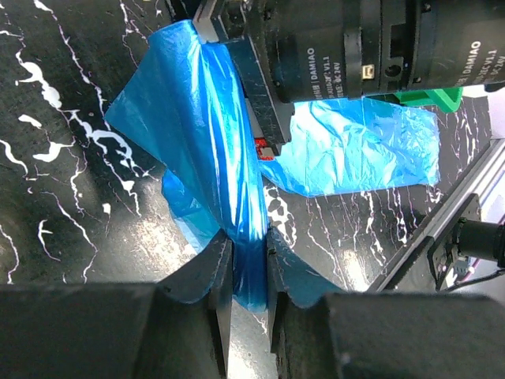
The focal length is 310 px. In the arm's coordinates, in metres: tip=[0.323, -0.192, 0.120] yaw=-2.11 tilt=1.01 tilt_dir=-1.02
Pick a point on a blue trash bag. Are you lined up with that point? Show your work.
Blue trash bag: at (181, 108)
Where the gripper would land if it went straight down: (168, 214)
Gap right in the image: about -0.040 m, after correcting for the viewing angle (in raw pixels, the point is right of the landing spot)
Gap up in the image: about 0.051 m
Image right, in the arm's axes = (cos(yaw), sin(yaw)) = (cos(-2.11), sin(-2.11)) = (-0.513, -0.858)
Image up, in the arm's axes = (-sin(yaw), cos(yaw)) = (0.858, -0.513)
Move = gap right * image right + gap up * image up = -0.040 * (-0.513, -0.858) + 0.051 * (0.858, -0.513) = (0.064, 0.008) m
Target = tip + move = (0.323, -0.192) + (0.064, 0.008) = (0.387, -0.184) m
Distance to move = sqrt(0.064^2 + 0.008^2) = 0.064 m
Lined up (within 0.02 m)? 0.064 >= 0.02, so no
